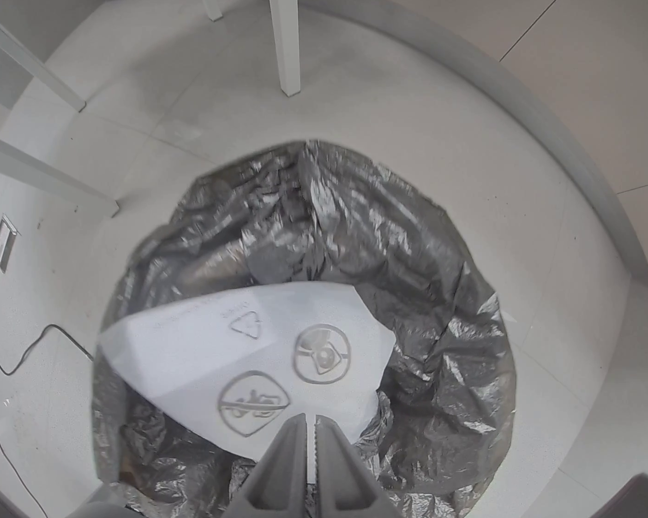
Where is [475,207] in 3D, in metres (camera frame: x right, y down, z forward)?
(0.268, -0.097, 0.389)

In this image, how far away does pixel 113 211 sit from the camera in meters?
0.315

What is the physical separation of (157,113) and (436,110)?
521 mm

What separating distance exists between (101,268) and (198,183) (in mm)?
370

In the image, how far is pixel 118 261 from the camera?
1.039 ft

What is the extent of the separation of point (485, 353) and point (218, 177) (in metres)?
0.162

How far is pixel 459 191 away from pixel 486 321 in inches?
14.22

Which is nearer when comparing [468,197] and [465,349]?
[465,349]

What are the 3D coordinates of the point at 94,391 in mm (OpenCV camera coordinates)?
(-105, 57, 69)

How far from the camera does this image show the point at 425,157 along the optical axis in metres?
0.389

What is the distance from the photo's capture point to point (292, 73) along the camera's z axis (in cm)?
33.4

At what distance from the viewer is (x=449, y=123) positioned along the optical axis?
15.99 inches

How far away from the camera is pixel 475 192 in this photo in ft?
1.288

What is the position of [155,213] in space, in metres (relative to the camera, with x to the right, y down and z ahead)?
(-0.269, -0.081, 0.333)

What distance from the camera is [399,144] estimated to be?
38.7 cm

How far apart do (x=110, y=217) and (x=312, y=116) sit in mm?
388

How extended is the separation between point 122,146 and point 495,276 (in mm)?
719

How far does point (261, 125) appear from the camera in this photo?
1.208 ft

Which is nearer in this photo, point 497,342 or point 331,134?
point 497,342

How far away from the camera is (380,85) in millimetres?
401

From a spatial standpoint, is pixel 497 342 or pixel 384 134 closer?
pixel 497 342
